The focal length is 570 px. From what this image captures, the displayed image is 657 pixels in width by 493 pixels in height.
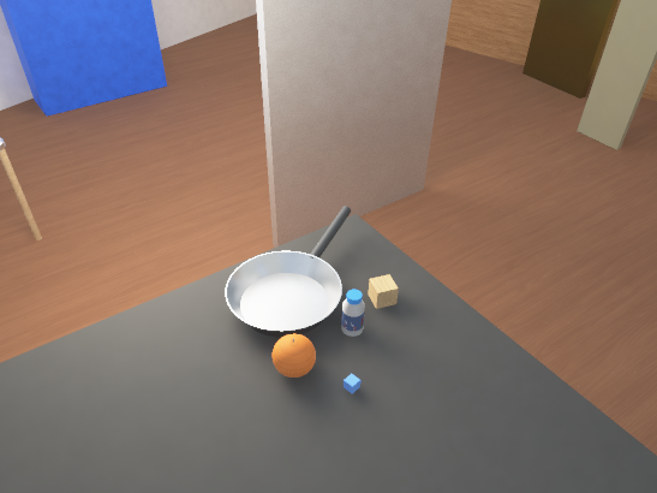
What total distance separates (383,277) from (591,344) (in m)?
1.216

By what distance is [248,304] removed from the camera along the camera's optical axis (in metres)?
1.183

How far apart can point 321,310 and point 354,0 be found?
126.5 cm

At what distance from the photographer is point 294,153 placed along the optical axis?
7.151 feet

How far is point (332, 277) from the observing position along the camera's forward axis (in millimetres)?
1209

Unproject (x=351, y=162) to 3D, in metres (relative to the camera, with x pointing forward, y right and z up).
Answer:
(2.389, 0.095, 0.346)

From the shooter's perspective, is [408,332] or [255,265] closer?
[408,332]

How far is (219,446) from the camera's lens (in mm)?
928

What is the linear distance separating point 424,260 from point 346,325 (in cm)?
132.6

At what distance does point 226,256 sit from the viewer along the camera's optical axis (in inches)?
93.72

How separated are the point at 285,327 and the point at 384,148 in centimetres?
149.0

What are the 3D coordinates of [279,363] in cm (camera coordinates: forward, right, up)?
(100.5, -8.8, -21.0)

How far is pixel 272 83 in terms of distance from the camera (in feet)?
6.426

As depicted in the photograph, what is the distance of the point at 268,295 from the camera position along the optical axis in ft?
3.957

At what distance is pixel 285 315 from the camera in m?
1.160
